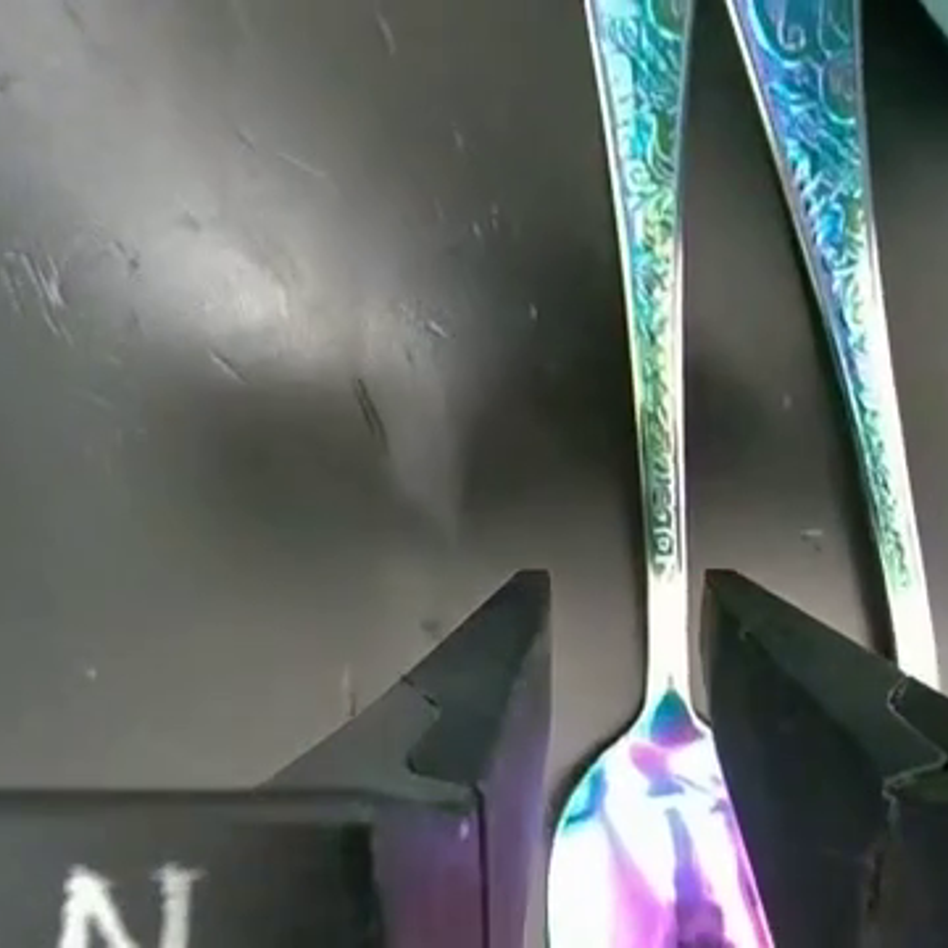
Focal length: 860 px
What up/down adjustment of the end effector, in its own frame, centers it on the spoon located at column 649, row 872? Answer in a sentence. It's 4.8 cm down.
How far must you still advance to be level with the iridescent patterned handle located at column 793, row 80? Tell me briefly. Estimated 3.7 cm.
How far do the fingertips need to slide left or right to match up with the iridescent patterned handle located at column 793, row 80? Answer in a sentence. It comes to 2.2 cm right.
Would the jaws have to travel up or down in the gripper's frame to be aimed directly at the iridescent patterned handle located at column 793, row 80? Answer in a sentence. Move the gripper up.
